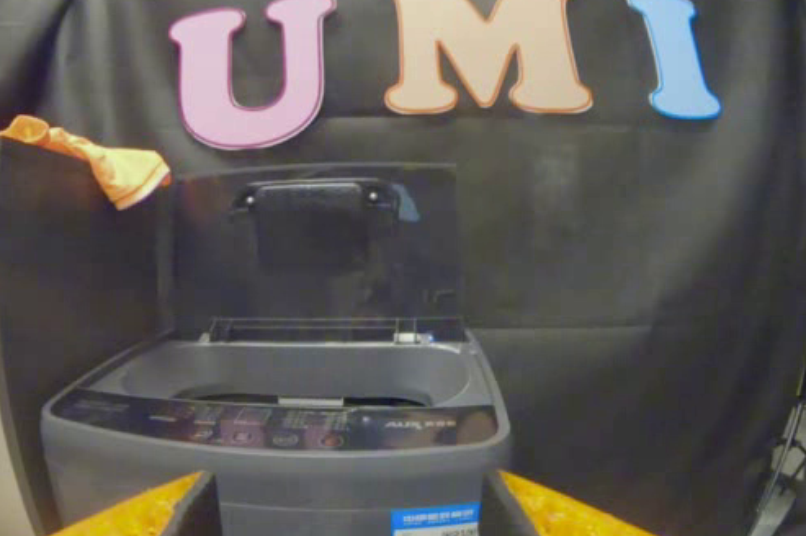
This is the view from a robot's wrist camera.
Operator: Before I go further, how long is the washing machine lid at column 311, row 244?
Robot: 34.9 centimeters
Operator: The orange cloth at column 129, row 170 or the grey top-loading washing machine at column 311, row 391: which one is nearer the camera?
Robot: the orange cloth
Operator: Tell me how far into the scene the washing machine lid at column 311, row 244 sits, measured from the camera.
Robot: 61.9 centimeters
